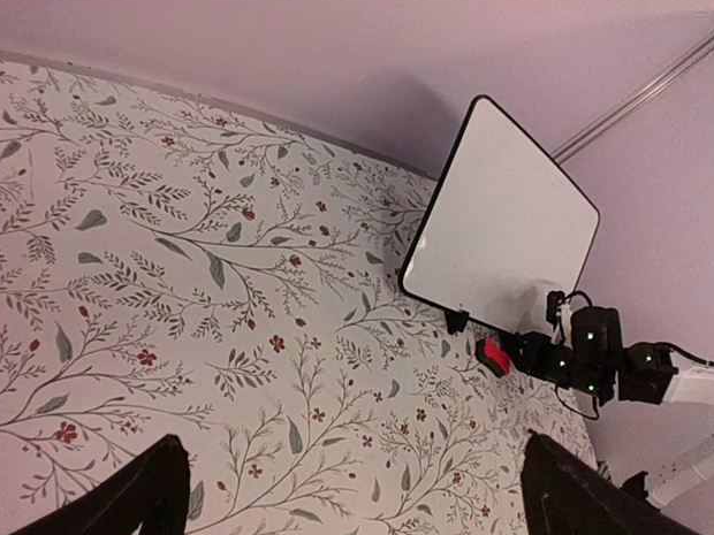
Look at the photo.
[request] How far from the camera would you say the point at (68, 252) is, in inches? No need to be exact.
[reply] about 11 in
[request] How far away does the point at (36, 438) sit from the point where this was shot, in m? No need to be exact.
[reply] about 0.19 m
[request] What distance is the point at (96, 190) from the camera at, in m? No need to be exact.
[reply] about 0.31 m
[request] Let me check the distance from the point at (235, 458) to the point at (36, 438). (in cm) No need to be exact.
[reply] about 16 cm
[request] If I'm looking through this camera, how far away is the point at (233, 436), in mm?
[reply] about 291 mm
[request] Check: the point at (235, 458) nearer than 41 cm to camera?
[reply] yes
